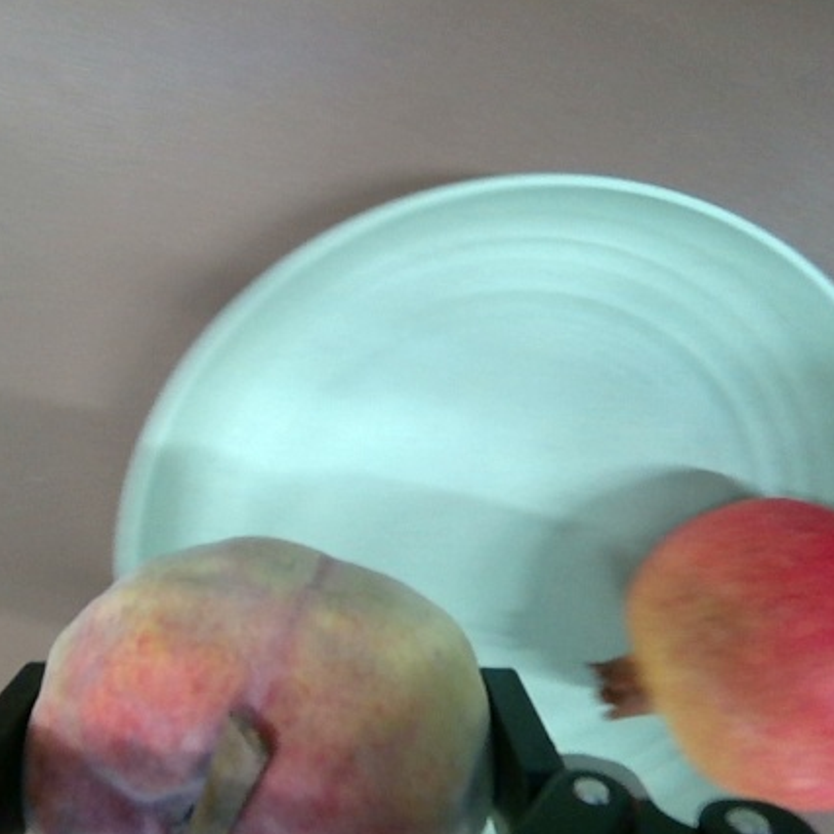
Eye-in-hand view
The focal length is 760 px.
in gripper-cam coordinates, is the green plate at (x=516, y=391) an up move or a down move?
up

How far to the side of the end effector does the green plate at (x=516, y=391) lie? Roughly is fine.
right: 3 inches

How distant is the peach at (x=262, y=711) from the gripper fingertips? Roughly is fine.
roughly 2 inches

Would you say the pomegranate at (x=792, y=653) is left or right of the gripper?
right

